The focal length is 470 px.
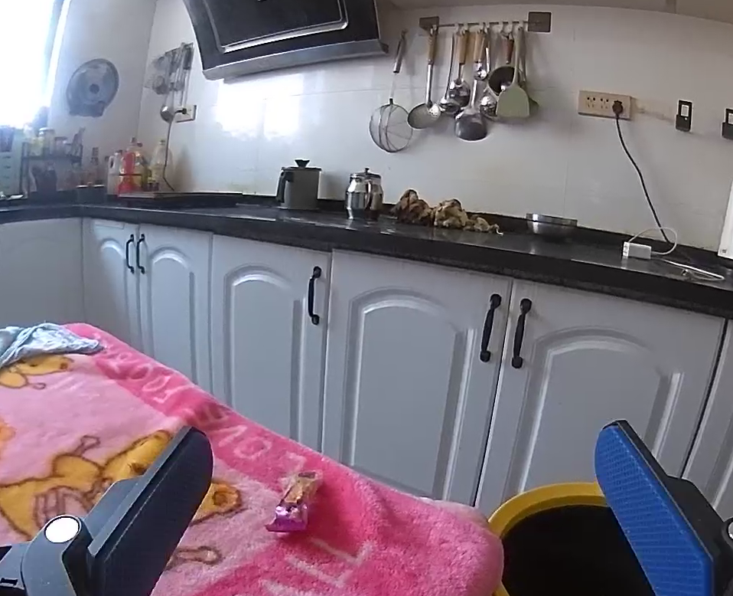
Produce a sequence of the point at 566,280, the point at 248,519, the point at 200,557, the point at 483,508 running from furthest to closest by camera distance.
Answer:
the point at 483,508, the point at 566,280, the point at 248,519, the point at 200,557

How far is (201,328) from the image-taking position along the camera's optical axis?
4.246 feet

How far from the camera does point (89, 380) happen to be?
0.55 m

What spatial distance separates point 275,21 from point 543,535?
1.77 metres

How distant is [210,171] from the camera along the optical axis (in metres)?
2.00

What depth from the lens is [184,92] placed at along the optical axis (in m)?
2.04

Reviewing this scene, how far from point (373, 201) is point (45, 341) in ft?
3.06

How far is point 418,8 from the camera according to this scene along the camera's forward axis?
4.551 feet

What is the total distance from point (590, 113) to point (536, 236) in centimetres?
41.5

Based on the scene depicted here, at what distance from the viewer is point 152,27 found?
2.16m

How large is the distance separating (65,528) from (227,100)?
2.12 metres

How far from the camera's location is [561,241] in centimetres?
113.5

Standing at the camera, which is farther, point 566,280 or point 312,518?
point 566,280

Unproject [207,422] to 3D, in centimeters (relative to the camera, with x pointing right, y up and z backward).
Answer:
(-17.8, -13.7, -49.1)

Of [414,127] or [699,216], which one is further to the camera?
[414,127]

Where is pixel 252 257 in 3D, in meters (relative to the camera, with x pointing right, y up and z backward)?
(-0.281, 0.099, -1.141)

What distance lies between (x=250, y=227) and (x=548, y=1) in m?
1.11

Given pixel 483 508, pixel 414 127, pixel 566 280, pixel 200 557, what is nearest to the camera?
pixel 200 557

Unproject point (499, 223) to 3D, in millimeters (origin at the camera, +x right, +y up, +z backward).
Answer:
(384, 219, -1322)

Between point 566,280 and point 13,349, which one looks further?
point 566,280

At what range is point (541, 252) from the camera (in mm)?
794

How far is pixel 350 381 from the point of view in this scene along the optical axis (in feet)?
3.41

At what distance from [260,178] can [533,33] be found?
116.7 centimetres
